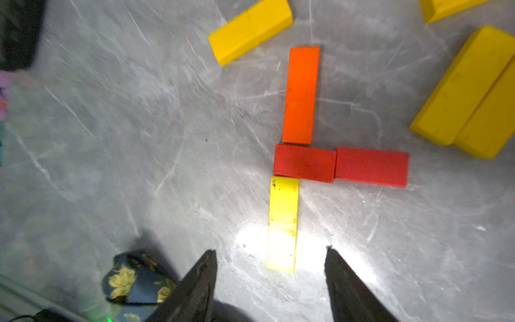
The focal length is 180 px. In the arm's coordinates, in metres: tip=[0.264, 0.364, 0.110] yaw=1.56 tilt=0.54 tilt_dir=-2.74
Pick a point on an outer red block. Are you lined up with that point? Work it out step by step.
Outer red block: at (301, 162)
Going straight down, the gripper lands at: (286, 214)
Gap right in the picture ≈ 0.015 m
Gap up in the picture ≈ 0.048 m
Picture right, in the arm's axes = (cos(yaw), sin(yaw)) = (cos(1.56), sin(1.56)) = (0.011, 1.000)
Picture up, in the arm's axes = (-sin(yaw), cos(yaw)) = (-1.000, 0.011)
Move = gap right * picture right + gap up * picture up = 0.015 * (0.011, 1.000) + 0.048 * (-1.000, 0.011) = (-0.048, 0.016) m
Goal = tip + move = (0.264, 0.364) + (-0.048, 0.016) = (0.216, 0.380) m
Distance to move = sqrt((-0.048)^2 + 0.016^2) = 0.051 m
Lined up (within 0.02 m)? 0.051 >= 0.02, so no
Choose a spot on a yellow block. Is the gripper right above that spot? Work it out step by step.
Yellow block: at (267, 18)
Going straight down, the gripper lands at: (286, 214)
Gap right in the picture ≈ -0.019 m
Gap up in the picture ≈ 0.187 m
Picture right, in the arm's axes = (cos(yaw), sin(yaw)) = (cos(1.56), sin(1.56)) = (0.011, 1.000)
Picture up, in the arm's axes = (-sin(yaw), cos(yaw)) = (-1.000, 0.011)
Move = gap right * picture right + gap up * picture up = -0.019 * (0.011, 1.000) + 0.187 * (-1.000, 0.011) = (-0.187, -0.017) m
Goal = tip + move = (0.264, 0.364) + (-0.187, -0.017) = (0.077, 0.347) m
Distance to move = sqrt((-0.187)^2 + (-0.017)^2) = 0.188 m
Lined up (within 0.02 m)? 0.188 >= 0.02, so no
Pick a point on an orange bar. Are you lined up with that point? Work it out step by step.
Orange bar: at (303, 73)
Going straight down, the gripper lands at: (286, 214)
Gap right in the picture ≈ 0.017 m
Gap up in the picture ≈ 0.130 m
Picture right, in the arm's axes = (cos(yaw), sin(yaw)) = (cos(1.56), sin(1.56)) = (0.011, 1.000)
Picture up, in the arm's axes = (-sin(yaw), cos(yaw)) = (-1.000, 0.011)
Move = gap right * picture right + gap up * picture up = 0.017 * (0.011, 1.000) + 0.130 * (-1.000, 0.011) = (-0.130, 0.018) m
Goal = tip + move = (0.264, 0.364) + (-0.130, 0.018) = (0.134, 0.382) m
Distance to move = sqrt((-0.130)^2 + 0.018^2) = 0.131 m
Lined up (within 0.02 m)? 0.131 >= 0.02, so no
